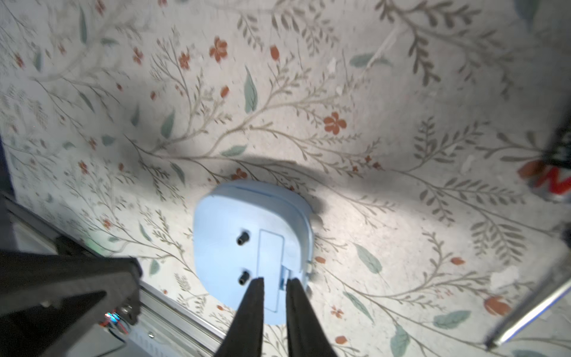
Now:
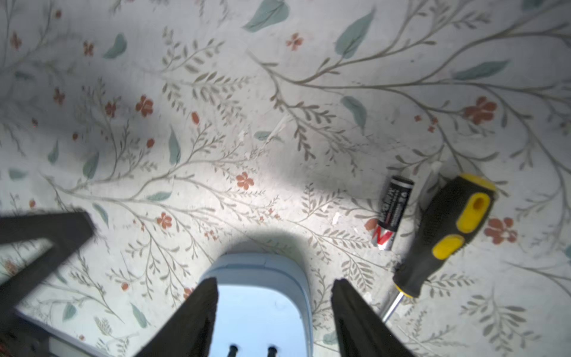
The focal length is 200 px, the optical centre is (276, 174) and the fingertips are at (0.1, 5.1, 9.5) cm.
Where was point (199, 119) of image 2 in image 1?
[279, 53]
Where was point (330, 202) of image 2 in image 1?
[460, 142]
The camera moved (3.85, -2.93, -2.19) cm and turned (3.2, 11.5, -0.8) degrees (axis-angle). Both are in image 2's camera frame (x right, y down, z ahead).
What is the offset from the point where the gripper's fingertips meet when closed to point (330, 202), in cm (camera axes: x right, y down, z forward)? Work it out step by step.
Same point in image 1: (460, 142)
Lens distortion: small
With the camera's turn undone = (460, 142) rotated by (-3.2, -11.5, 0.8) degrees = (396, 159)
Shift in x = 396 - 330 = 66 px
Pixels from centre = 396 - 276 = 120 px
Depth = (focal length * move right - pixels from centre * move ahead) / shift = (200 * 3.85 - 120 * (-2.19)) / 66 = (770 - (-262.8)) / 66 = 1032.8 / 66 = 15.6 cm
Right of the camera ≈ 4.2 cm
Down from the camera ≈ 2.0 cm
From the fingertips = (right, down, depth) - fingertips = (4.2, 2.0, 15.6) - (0.1, 5.1, 9.5) = (4.1, -3.1, 6.1) cm
Is that point where the fingertips would close? no
